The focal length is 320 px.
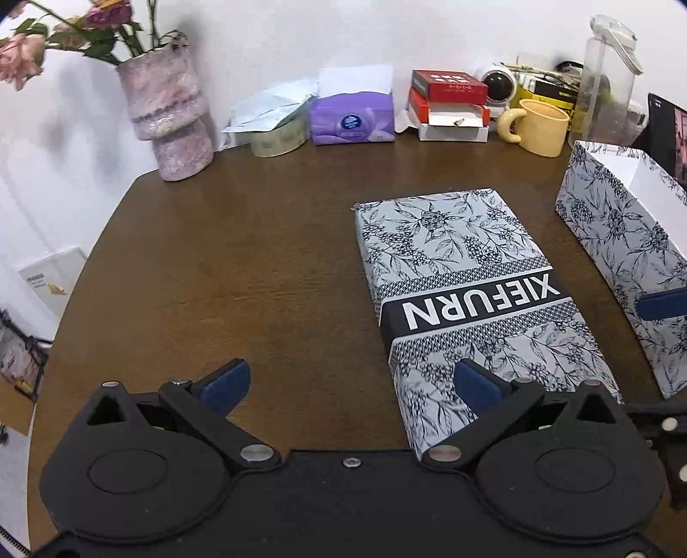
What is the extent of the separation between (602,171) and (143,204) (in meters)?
0.640

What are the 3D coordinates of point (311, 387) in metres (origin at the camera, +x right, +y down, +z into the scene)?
(-0.028, 0.083, 0.233)

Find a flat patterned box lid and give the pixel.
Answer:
[463, 279]

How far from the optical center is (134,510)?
0.034 meters

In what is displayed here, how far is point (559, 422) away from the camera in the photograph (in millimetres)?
60

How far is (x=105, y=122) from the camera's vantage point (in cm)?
43.5

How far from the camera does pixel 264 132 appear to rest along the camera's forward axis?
0.451m

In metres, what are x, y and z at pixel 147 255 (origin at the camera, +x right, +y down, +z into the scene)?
(-0.262, -0.032, 0.354)

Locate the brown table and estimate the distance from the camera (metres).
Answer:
[239, 265], 0.324 metres

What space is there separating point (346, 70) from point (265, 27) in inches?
6.37

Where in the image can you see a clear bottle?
(605, 72)

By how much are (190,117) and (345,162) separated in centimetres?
25.7

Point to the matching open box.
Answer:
[622, 240]

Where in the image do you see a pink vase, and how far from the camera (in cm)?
(167, 107), 36.5 cm

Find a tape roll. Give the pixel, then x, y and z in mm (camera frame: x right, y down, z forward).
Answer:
[278,137], at (-111, -224, 460)

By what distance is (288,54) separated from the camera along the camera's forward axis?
1.413ft

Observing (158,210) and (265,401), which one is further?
(158,210)

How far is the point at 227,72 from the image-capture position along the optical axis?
0.436 metres

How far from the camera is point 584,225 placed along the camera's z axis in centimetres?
28.8

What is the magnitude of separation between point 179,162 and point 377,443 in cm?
49.6

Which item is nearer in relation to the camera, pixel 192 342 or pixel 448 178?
pixel 192 342

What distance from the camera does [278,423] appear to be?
0.709 feet

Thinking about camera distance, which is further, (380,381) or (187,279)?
(187,279)
